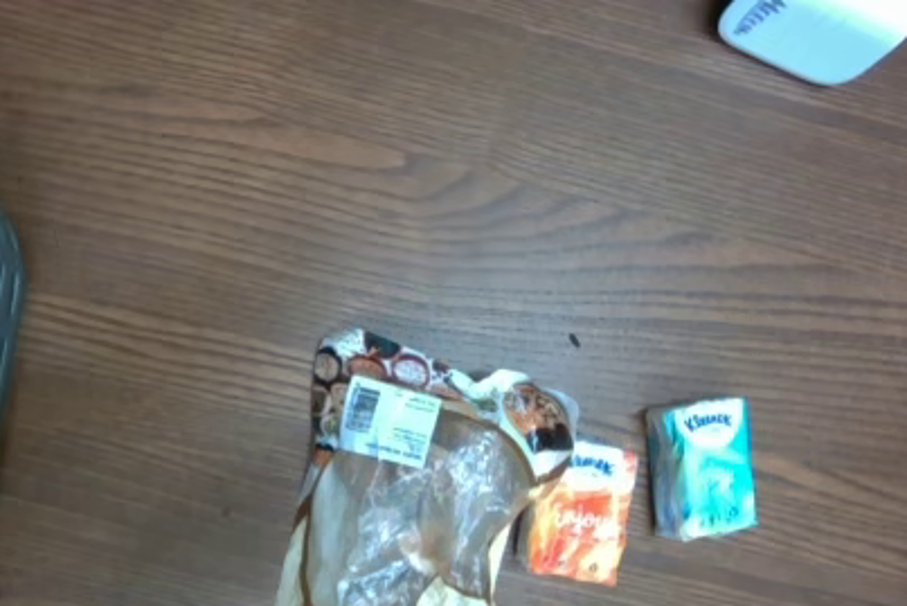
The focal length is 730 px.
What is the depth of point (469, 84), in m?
0.414
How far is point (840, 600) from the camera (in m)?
0.432
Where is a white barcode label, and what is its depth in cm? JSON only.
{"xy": [390, 413], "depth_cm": 37.9}
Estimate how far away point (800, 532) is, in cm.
43.0
